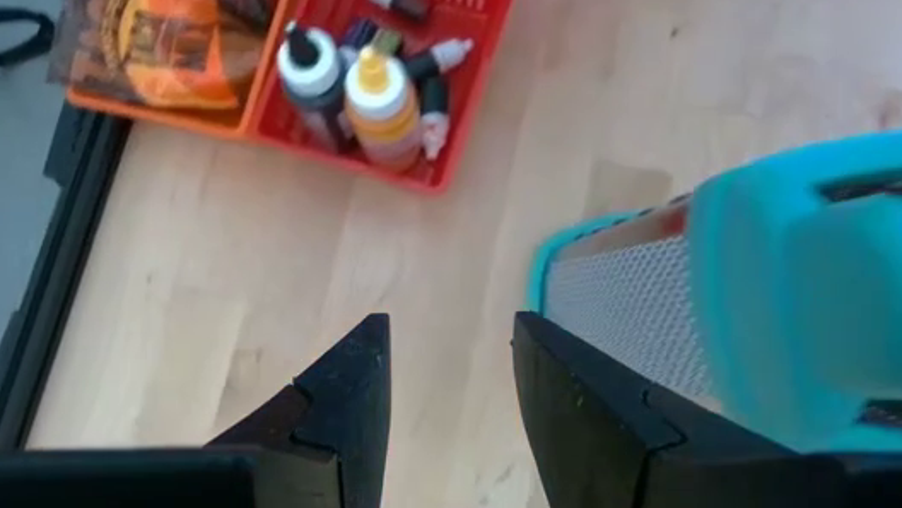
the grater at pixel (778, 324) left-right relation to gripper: Right
